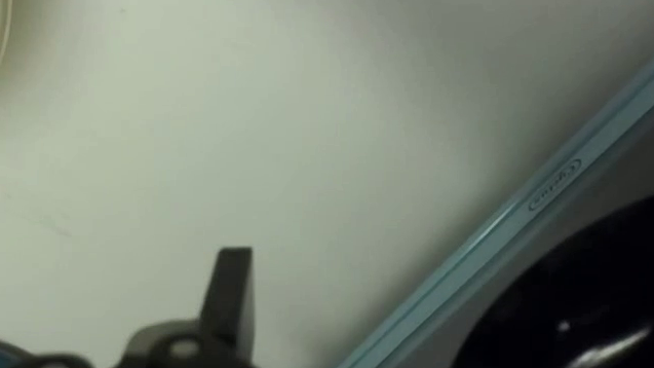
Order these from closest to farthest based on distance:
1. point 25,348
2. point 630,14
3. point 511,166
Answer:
point 630,14 < point 511,166 < point 25,348

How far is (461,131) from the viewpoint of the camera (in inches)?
12.62

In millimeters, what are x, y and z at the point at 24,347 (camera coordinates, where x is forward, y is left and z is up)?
(366, 149, -80)

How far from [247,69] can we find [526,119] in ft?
0.388

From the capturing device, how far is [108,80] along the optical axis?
31.1 cm

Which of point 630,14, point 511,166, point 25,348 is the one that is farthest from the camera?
point 25,348

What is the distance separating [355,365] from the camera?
0.335 metres

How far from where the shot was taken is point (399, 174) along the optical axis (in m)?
0.329

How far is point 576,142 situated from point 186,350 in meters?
0.223

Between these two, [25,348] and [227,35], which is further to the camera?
[25,348]

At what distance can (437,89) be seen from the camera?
0.313 metres

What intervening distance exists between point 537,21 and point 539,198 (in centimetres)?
7.1

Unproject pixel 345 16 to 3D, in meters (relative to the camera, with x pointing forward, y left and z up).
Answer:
(0.300, -0.007, 0.067)

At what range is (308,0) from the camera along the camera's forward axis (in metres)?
0.297

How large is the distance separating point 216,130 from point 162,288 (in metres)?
0.084

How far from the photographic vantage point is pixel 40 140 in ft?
1.054

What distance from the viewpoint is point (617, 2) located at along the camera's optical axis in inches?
11.73

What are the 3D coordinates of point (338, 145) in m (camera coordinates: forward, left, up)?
(0.323, -0.005, 0.017)

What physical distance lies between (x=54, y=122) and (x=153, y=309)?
10.0 cm

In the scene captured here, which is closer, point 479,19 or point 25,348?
point 479,19

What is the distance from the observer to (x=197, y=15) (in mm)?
300

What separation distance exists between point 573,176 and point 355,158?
0.293 ft
